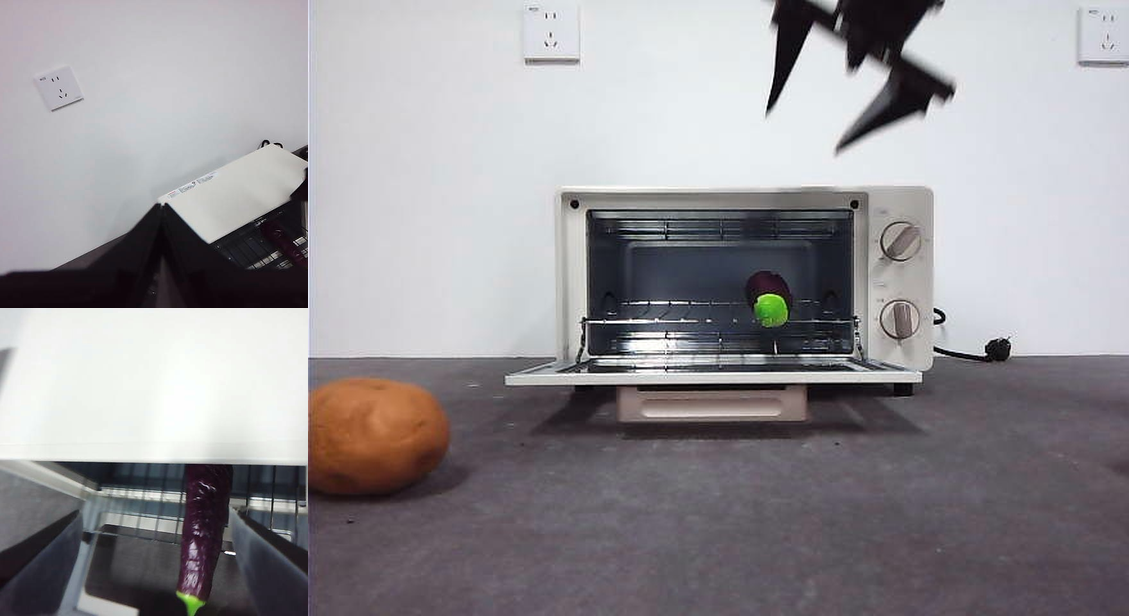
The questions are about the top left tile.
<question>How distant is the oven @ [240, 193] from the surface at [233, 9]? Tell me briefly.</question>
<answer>Approximately 49.0 centimeters.</answer>
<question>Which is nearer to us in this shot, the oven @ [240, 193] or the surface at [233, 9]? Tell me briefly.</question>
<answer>The oven @ [240, 193] is the nearer one.</answer>
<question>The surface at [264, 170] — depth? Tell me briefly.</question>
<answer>It's roughly 71.5 centimeters from the lens.</answer>
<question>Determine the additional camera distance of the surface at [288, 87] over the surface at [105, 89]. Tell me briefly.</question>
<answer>Estimated 21.4 centimeters.</answer>
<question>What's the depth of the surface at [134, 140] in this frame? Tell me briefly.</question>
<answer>Its depth is about 83.6 centimeters.</answer>
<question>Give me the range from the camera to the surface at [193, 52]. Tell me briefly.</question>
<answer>Approximately 79.0 centimeters.</answer>
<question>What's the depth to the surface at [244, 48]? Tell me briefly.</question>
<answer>Close to 83.9 centimeters.</answer>
